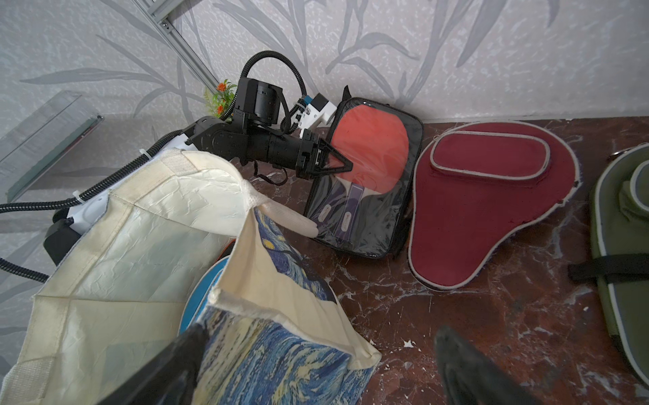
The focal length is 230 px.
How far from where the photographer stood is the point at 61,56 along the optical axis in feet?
1.758

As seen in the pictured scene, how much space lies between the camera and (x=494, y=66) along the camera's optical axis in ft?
1.259

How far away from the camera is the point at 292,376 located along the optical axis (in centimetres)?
18.5

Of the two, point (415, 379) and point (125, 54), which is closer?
point (415, 379)

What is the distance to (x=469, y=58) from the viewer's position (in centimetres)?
39.2

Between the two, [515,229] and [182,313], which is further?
[182,313]

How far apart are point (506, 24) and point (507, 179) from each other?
0.719ft

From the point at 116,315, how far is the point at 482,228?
1.692 feet

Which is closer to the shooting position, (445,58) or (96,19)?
(445,58)

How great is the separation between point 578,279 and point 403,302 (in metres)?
0.198

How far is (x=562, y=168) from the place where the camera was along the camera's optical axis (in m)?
0.292

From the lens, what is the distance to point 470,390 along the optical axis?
7.4cm

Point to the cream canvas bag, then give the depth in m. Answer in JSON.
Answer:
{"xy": [140, 245], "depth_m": 0.325}

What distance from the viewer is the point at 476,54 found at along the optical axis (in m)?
0.383

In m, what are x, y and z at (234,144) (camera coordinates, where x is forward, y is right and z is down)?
(0.362, -0.131, -0.087)

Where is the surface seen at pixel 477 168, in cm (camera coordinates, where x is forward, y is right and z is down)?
(33.9, 24.0, -4.9)

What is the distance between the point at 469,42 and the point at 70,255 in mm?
637

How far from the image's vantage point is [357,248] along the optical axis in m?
0.375
